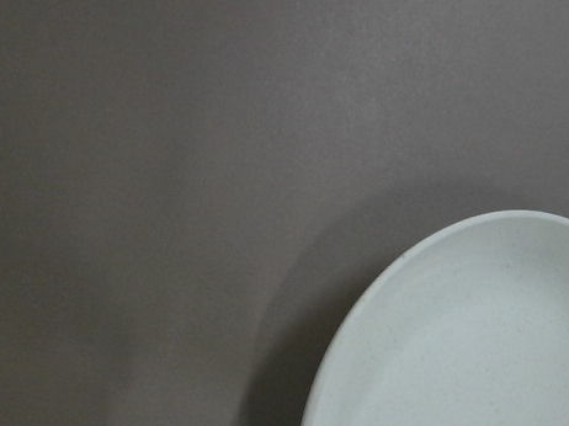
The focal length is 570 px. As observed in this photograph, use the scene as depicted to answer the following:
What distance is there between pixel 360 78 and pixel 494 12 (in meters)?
0.083

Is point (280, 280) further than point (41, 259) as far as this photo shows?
Yes

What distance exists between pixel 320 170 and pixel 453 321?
82mm

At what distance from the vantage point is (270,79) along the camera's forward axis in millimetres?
224

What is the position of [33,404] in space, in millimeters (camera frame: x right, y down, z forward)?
(-78, 60, 176)

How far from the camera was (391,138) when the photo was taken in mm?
240

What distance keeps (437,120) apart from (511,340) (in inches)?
3.94

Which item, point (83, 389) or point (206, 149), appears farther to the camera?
point (206, 149)

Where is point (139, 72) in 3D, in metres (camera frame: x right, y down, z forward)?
(-0.051, -0.049, 0.205)

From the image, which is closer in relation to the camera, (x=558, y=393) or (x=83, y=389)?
(x=83, y=389)

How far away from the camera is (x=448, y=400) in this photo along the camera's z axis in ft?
0.744

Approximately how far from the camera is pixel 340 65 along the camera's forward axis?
0.775 ft

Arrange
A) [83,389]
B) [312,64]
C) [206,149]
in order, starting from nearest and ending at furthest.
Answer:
[83,389] < [206,149] < [312,64]

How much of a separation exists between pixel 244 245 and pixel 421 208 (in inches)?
3.14

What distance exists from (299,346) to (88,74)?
12.2cm

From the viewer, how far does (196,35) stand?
0.215 metres

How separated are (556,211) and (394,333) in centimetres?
10.9

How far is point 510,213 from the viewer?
0.222 metres

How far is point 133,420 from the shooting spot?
0.186 meters

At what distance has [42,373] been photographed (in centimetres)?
17.8

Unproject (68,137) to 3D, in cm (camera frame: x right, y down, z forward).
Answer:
(-7.2, -2.5, 19.3)

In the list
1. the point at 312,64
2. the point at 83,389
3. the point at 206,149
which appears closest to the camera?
the point at 83,389

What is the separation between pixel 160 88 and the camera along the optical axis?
20.7 cm
